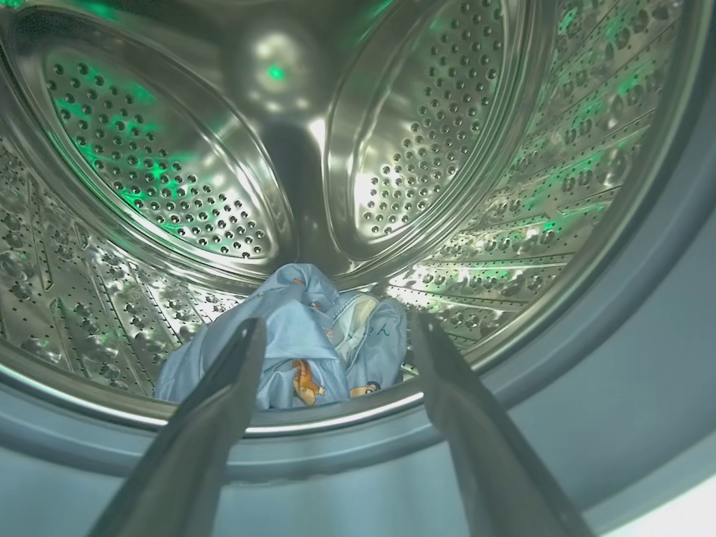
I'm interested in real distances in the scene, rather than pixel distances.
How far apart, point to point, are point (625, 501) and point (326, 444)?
approximately 13.2 cm
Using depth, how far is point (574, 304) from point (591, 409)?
approximately 4.5 cm
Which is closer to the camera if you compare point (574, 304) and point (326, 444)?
point (574, 304)
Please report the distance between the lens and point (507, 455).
approximately 6.4 cm
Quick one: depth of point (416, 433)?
approximately 19.0 cm
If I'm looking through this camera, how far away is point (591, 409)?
approximately 13.8 cm
